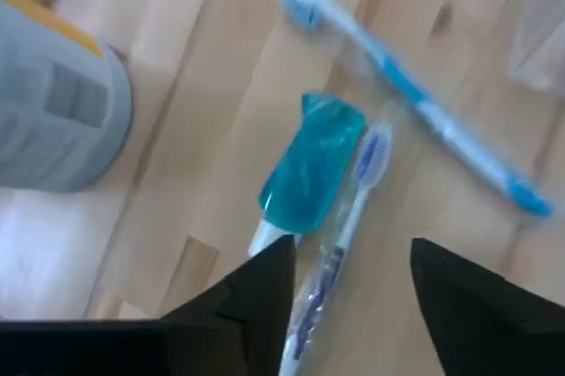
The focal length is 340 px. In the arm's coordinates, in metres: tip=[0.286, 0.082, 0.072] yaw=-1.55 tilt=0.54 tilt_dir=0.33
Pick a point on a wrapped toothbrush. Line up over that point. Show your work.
Wrapped toothbrush: at (340, 236)
Going straight down, the gripper lands at: (366, 249)
Gap right in the image ≈ -0.014 m
Gap up in the image ≈ 0.006 m
Image right, in the arm's axes = (cos(yaw), sin(yaw)) = (cos(-1.55), sin(-1.55)) = (0.021, -1.000)
Image up, in the arm's axes = (-sin(yaw), cos(yaw)) = (1.000, 0.021)
Move = gap right * image right + gap up * image up = -0.014 * (0.021, -1.000) + 0.006 * (1.000, 0.021) = (0.006, 0.014) m
Target = tip + move = (0.286, 0.082) + (0.006, 0.014) = (0.292, 0.096) m
Distance to move = sqrt(0.006^2 + 0.014^2) = 0.015 m
Lined up before moving (within 0.02 m)? 0.015 < 0.02, so yes
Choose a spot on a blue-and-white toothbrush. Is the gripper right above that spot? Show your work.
Blue-and-white toothbrush: at (425, 105)
Going straight down, the gripper lands at: (366, 249)
Gap right in the image ≈ 0.031 m
Gap up in the image ≈ 0.070 m
Image right, in the arm's axes = (cos(yaw), sin(yaw)) = (cos(-1.55), sin(-1.55)) = (0.021, -1.000)
Image up, in the arm's axes = (-sin(yaw), cos(yaw)) = (1.000, 0.021)
Move = gap right * image right + gap up * image up = 0.031 * (0.021, -1.000) + 0.070 * (1.000, 0.021) = (0.071, -0.030) m
Target = tip + move = (0.286, 0.082) + (0.071, -0.030) = (0.357, 0.052) m
Distance to move = sqrt(0.071^2 + (-0.030)^2) = 0.077 m
Lined up (within 0.02 m)? 0.077 >= 0.02, so no
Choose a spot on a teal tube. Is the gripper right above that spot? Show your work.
Teal tube: at (304, 169)
Going straight down, the gripper lands at: (366, 249)
Gap right in the image ≈ -0.028 m
Gap up in the image ≈ 0.039 m
Image right, in the arm's axes = (cos(yaw), sin(yaw)) = (cos(-1.55), sin(-1.55)) = (0.021, -1.000)
Image up, in the arm's axes = (-sin(yaw), cos(yaw)) = (1.000, 0.021)
Move = gap right * image right + gap up * image up = -0.028 * (0.021, -1.000) + 0.039 * (1.000, 0.021) = (0.038, 0.029) m
Target = tip + move = (0.286, 0.082) + (0.038, 0.029) = (0.324, 0.111) m
Distance to move = sqrt(0.038^2 + 0.029^2) = 0.048 m
Lined up (within 0.02 m)? 0.048 >= 0.02, so no
